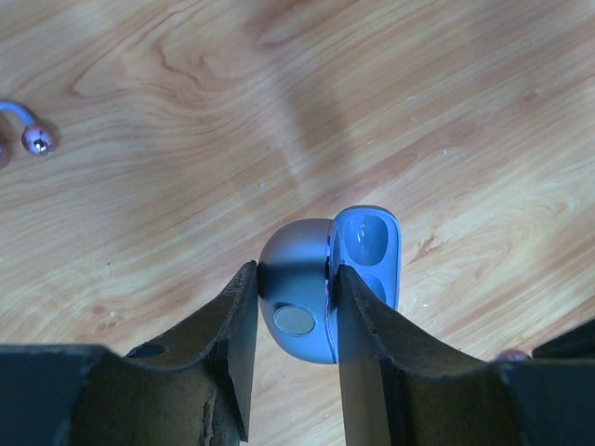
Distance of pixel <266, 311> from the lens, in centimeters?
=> Pixel <266, 311> sits about 14.8 cm away.
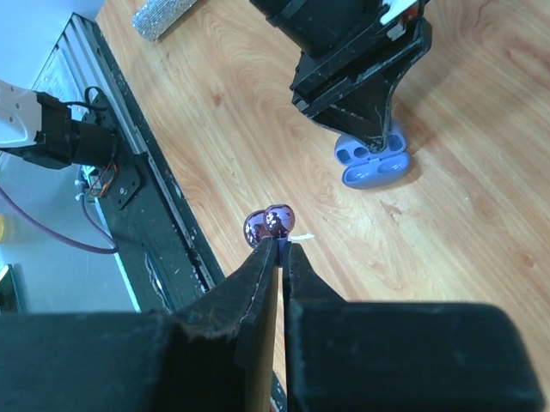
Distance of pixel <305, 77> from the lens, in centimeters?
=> Pixel <305, 77> sits about 24.2 cm away.
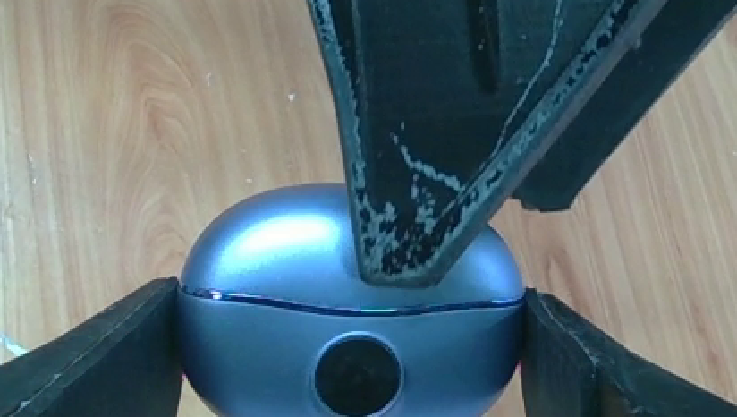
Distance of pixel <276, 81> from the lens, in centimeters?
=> Pixel <276, 81> sits about 37.2 cm away.
